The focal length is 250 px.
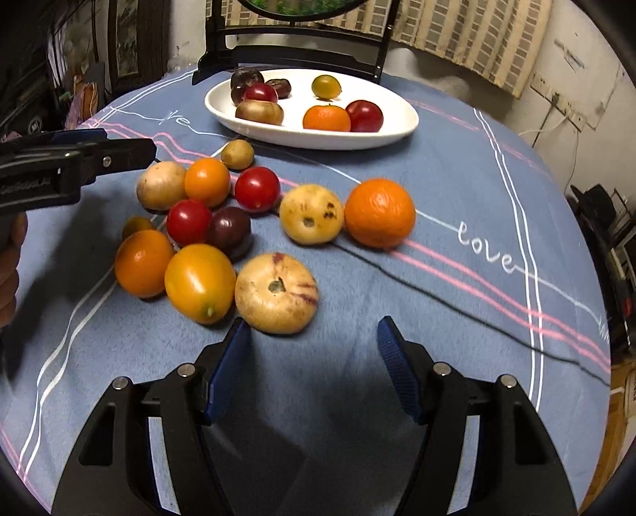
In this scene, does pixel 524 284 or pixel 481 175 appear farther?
pixel 481 175

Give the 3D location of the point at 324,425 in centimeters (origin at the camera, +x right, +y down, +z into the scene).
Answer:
(0.5, 7.9, 9.7)

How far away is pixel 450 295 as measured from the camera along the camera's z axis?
14.2cm

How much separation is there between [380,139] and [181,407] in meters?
0.222

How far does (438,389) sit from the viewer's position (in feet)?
0.216

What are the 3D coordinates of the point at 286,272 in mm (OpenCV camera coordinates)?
(-13, 6, 111)

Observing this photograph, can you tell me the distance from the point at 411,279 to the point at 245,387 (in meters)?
0.116

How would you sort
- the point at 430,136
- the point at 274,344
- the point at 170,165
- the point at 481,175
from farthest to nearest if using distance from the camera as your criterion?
the point at 430,136 → the point at 481,175 → the point at 170,165 → the point at 274,344

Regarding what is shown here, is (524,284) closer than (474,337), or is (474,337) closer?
(474,337)

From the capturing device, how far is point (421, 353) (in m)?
0.085

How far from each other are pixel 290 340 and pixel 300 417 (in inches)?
1.60

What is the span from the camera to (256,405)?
0.323ft

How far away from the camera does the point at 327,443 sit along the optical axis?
0.091 meters

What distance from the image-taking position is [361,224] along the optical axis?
0.459ft

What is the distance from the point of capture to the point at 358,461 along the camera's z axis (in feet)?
0.282

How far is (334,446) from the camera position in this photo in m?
0.090

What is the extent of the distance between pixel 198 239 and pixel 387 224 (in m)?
0.112

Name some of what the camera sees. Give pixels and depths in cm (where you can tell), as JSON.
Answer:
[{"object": "white oval plate", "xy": [397, 131]}, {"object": "pale striped fruit", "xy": [276, 293], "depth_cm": 10.6}]
